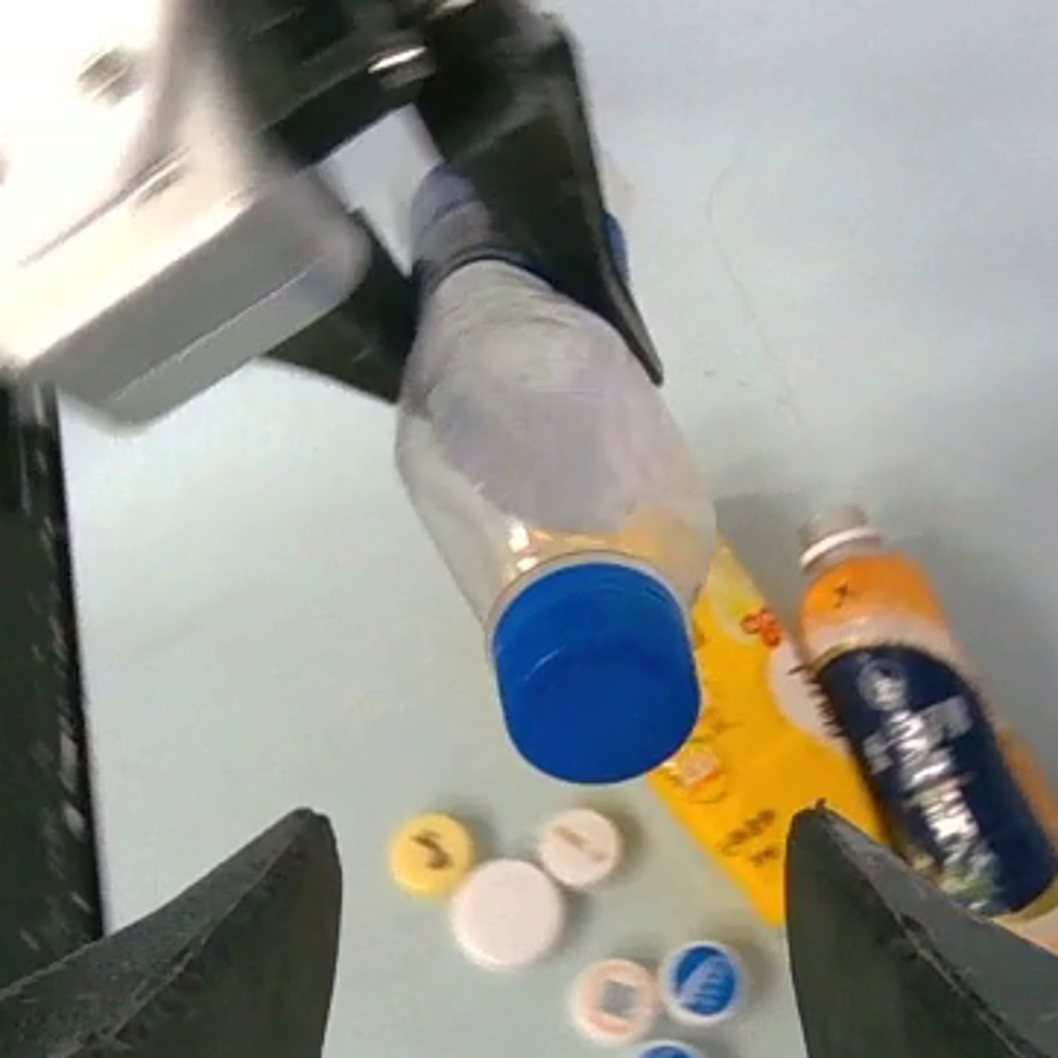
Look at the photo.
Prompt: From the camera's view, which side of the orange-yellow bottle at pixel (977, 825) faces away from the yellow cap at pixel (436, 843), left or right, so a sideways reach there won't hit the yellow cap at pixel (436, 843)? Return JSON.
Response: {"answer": "right"}

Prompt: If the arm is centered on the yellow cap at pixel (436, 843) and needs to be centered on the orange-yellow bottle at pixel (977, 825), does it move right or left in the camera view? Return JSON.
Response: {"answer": "right"}

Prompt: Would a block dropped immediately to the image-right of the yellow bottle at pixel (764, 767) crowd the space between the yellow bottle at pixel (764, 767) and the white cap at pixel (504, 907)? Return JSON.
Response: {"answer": "no"}

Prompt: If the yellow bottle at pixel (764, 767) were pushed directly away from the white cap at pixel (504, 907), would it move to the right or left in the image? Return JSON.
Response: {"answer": "right"}

